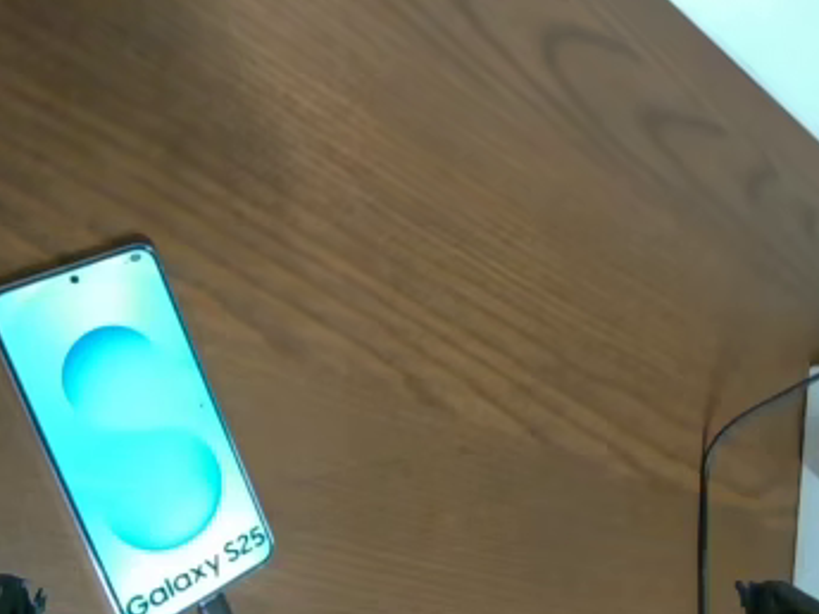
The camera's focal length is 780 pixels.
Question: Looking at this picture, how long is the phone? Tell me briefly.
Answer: 143 millimeters, roughly.

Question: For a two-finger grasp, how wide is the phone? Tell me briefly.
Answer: About 67 millimeters.

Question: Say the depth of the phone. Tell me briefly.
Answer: Close to 297 millimeters.

